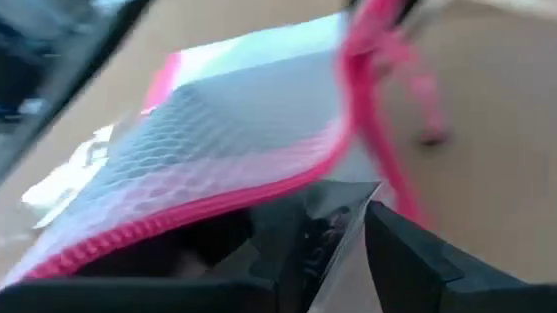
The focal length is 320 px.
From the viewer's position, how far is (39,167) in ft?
1.039

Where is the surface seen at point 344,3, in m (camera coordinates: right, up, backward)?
(0.047, 0.110, -0.229)

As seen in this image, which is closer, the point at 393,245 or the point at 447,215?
the point at 393,245

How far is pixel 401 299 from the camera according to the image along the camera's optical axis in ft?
0.229

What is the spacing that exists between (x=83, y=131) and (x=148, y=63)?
0.087 meters

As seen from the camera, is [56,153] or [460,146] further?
[56,153]

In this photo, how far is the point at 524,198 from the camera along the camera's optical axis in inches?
5.37

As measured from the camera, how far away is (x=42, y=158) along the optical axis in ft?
1.053

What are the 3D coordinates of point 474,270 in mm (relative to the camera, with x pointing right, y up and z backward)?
(37, -22, -59)

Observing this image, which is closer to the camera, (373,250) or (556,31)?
(373,250)

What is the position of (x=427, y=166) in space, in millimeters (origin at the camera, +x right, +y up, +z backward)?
(76, -5, -160)

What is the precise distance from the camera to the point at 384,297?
0.264ft

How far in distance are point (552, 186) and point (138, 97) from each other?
11.66 inches

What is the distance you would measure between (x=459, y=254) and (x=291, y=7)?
0.234m

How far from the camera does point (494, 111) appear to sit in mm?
156

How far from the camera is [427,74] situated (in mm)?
180

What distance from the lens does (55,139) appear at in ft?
1.063

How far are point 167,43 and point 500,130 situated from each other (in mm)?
278

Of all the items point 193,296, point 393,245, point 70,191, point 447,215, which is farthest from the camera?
point 70,191

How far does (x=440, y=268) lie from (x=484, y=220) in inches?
4.03

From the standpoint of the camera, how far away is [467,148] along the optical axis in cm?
15.5

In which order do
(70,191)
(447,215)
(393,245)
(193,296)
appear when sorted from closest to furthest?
(193,296)
(393,245)
(447,215)
(70,191)

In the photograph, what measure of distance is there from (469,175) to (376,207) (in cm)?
8.6
